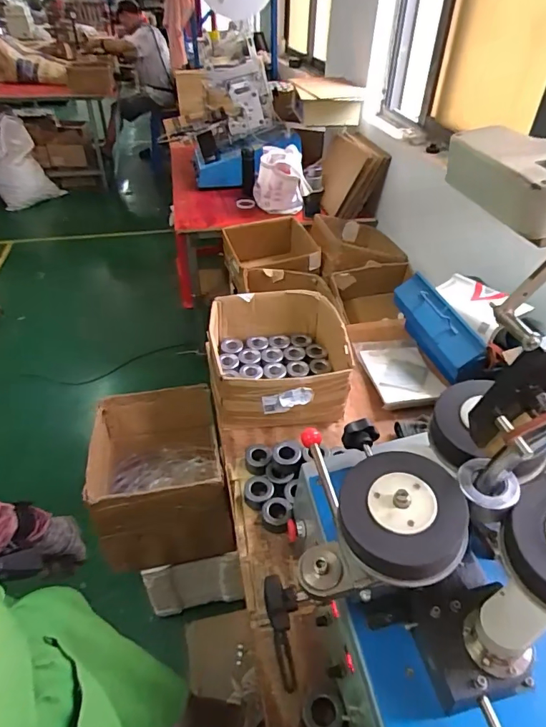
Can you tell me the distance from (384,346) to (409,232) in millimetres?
839

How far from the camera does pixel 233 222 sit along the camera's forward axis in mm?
1866

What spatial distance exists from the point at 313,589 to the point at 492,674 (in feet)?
0.688

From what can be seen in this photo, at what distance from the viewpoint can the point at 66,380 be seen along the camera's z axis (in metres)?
2.085

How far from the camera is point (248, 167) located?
2.044 metres

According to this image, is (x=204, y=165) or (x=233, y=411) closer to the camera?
(x=233, y=411)

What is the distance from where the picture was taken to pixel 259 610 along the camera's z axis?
2.576 ft

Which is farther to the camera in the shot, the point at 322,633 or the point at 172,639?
the point at 172,639

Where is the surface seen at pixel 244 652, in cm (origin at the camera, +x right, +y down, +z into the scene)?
(-7.8, 79.3, 124.2)

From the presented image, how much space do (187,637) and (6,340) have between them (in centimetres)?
187.8

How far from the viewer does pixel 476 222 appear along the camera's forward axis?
1771 mm

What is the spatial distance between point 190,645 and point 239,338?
87.9 cm

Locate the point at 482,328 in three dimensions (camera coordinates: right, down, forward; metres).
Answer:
(0.513, -0.085, 1.092)

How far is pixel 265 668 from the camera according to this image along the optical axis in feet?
2.410

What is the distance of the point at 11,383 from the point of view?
200.9cm

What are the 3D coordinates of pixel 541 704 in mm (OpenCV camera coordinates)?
(313, 397, 524)

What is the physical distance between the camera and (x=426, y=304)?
121.1cm

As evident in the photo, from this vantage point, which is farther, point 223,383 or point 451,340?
point 451,340

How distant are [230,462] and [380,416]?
40.0 cm

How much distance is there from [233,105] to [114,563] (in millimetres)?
1980

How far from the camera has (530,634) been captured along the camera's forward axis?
0.468 m

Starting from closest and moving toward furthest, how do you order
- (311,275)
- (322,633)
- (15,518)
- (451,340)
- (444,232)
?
1. (15,518)
2. (322,633)
3. (451,340)
4. (311,275)
5. (444,232)

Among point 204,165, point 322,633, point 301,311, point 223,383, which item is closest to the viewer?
point 322,633
